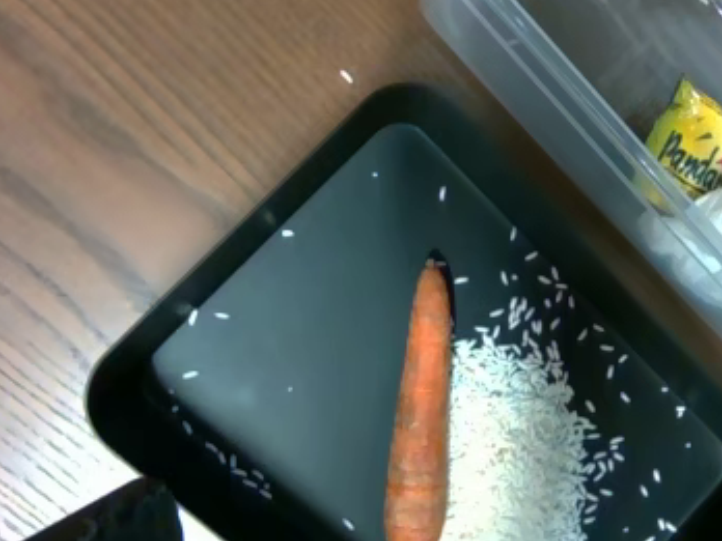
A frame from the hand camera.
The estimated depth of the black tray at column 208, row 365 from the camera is 12.1 inches.
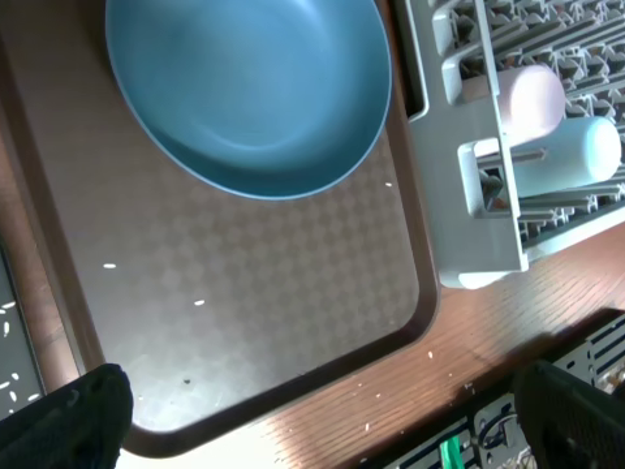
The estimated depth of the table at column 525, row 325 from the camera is 18.8 inches.
